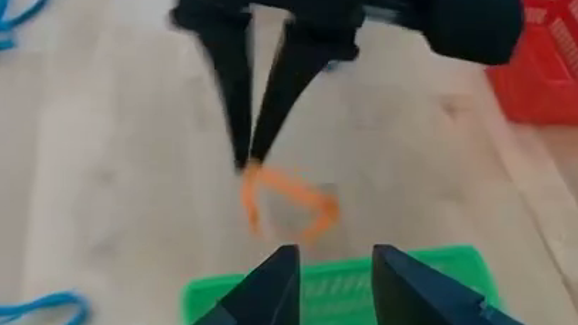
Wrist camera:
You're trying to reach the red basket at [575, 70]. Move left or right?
right
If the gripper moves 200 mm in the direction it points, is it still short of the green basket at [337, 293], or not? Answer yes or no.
No.
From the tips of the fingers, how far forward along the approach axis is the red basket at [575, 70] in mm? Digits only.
341
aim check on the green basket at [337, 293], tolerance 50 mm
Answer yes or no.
No.
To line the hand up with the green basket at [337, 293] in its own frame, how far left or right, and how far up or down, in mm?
right by 10, down by 74
